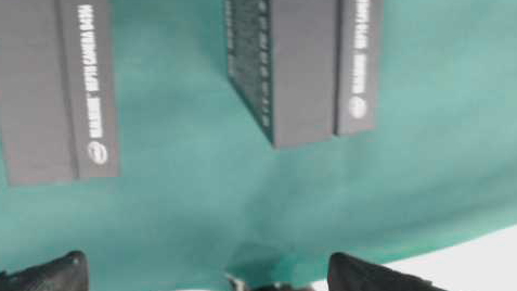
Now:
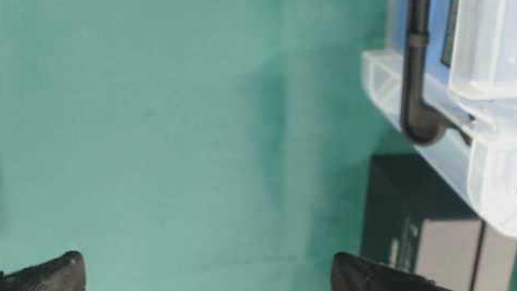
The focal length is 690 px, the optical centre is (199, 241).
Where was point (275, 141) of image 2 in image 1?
out of view
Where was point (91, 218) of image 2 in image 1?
out of view
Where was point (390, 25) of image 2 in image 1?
out of view
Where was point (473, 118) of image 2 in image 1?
out of view
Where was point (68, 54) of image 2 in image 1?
out of view
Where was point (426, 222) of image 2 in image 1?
out of view
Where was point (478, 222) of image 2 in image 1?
out of view
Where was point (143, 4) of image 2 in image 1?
out of view
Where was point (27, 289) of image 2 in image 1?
on the gripper
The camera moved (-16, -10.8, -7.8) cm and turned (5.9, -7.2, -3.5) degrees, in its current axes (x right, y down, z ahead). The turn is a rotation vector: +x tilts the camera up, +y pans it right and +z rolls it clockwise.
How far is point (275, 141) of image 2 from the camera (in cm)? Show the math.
In image 1: out of view, so can't triangulate
Depth ≈ 41.0 cm
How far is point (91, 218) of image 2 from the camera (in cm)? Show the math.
In image 1: out of view, so can't triangulate
Depth ≈ 42.1 cm
